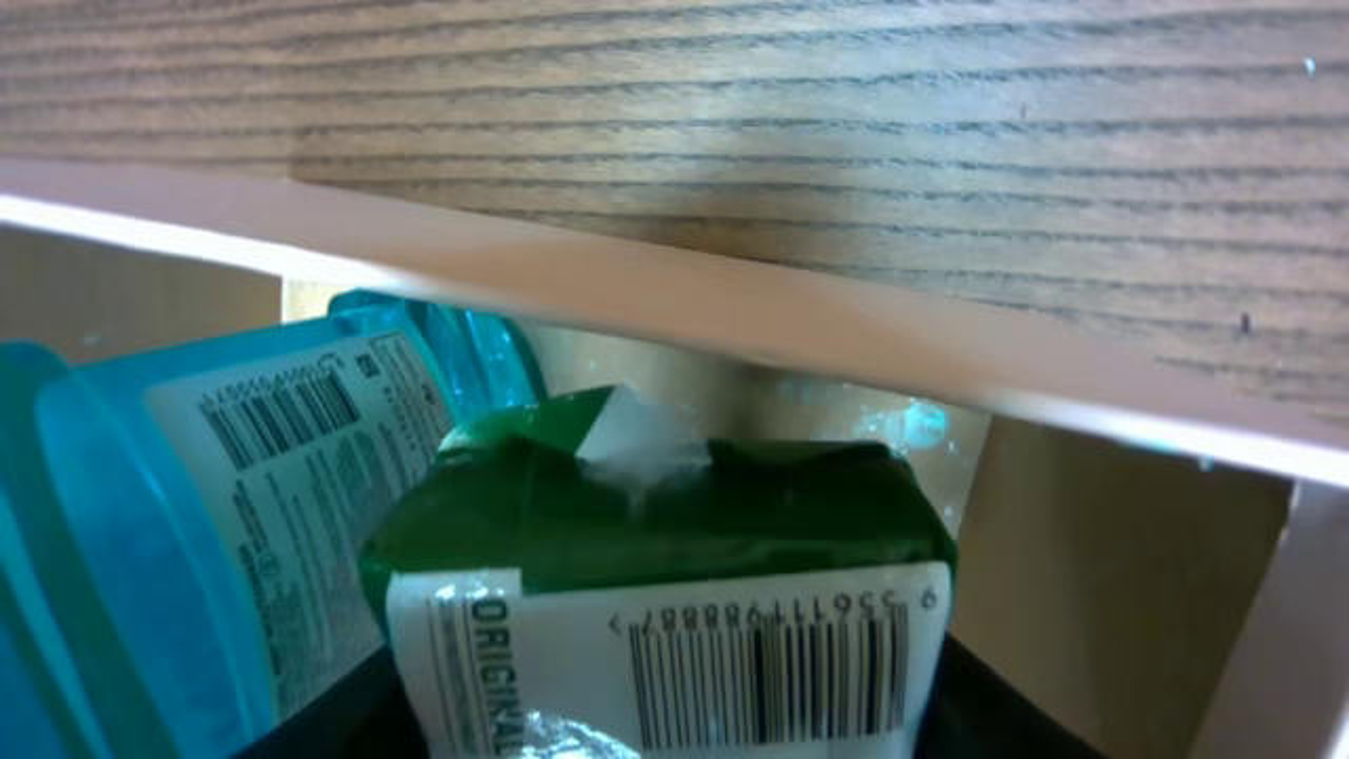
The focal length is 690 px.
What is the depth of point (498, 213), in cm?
16.8
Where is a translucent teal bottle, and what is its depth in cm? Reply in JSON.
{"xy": [213, 460], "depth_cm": 8.8}
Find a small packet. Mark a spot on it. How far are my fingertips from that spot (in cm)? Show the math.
Where the fingertips would meet: at (666, 627), depth ≈ 9.5 cm
Small packet: at (658, 593), depth ≈ 6.2 cm
Forward = object depth - fingertip depth = 6.2 - 9.5 = -3.3 cm
Right of the fingertips ≈ -0.1 cm
Down from the fingertips ≈ -1.5 cm
Straight-line distance = sqrt(forward^2 + right^2 + down^2) = sqrt((-3.3)^2 + (-0.1)^2 + (-1.5)^2) = 3.6 cm
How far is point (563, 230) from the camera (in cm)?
16.2
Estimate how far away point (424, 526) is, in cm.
6.7
